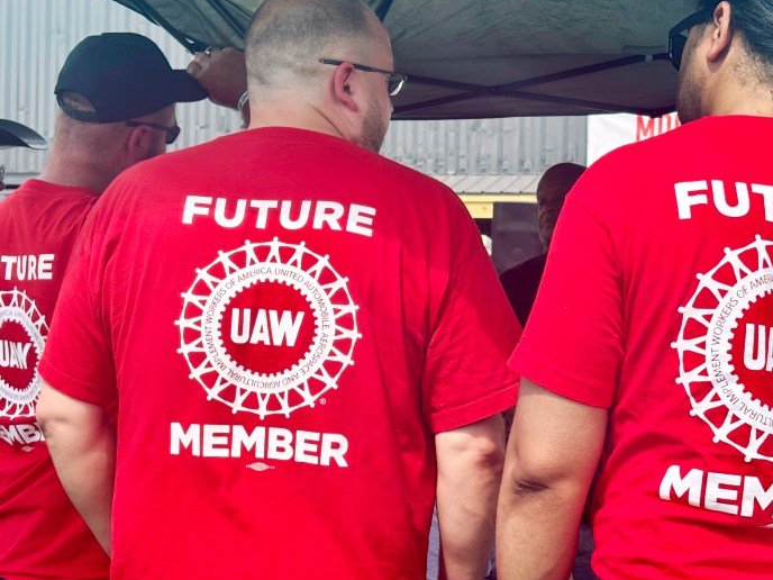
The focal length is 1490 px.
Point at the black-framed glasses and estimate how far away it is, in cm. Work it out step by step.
Location: (390, 75)
Edge pixels: (320, 57), (402, 84)
Apparent size = √((402 - 320)² + (84 - 57)²) = 86 px
True size ≈ 11.0 cm
Depth = focal length · true size / apparent size = 1490 · 11.0 / 86 = 190.6 cm
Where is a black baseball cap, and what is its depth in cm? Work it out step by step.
Location: (123, 79)
Edge pixels: (60, 74), (206, 91)
Apparent size = √((206 - 60)² + (91 - 74)²) = 147 px
True size ≈ 20.9 cm
Depth = focal length · true size / apparent size = 1490 · 20.9 / 147 = 211.8 cm
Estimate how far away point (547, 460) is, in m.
1.52
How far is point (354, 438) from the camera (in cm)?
165.3
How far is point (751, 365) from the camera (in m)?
1.46
